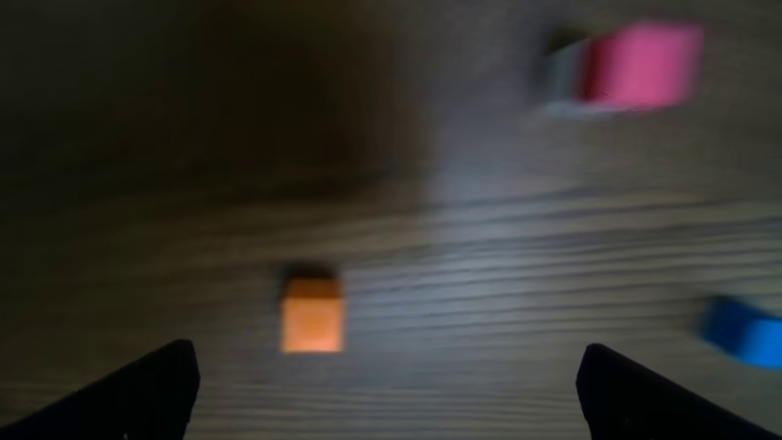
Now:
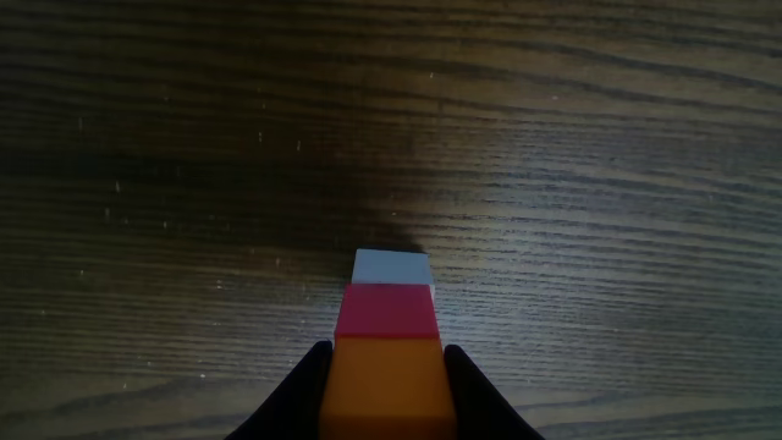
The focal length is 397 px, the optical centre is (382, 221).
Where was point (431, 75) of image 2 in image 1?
out of view
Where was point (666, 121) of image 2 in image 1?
out of view
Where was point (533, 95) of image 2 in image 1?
out of view
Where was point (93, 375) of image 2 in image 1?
[321, 158]
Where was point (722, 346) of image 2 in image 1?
out of view
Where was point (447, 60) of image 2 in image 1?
out of view
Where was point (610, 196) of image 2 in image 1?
[733, 26]
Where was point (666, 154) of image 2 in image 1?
out of view
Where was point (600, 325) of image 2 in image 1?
[718, 136]
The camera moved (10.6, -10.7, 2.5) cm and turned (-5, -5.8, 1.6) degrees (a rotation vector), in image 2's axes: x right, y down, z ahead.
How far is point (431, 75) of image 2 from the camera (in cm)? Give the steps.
Match in image 1: out of view, so can't triangulate
Estimated depth: about 12.8 cm
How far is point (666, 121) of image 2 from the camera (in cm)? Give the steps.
Match in image 1: out of view, so can't triangulate
Estimated depth: about 13.3 cm
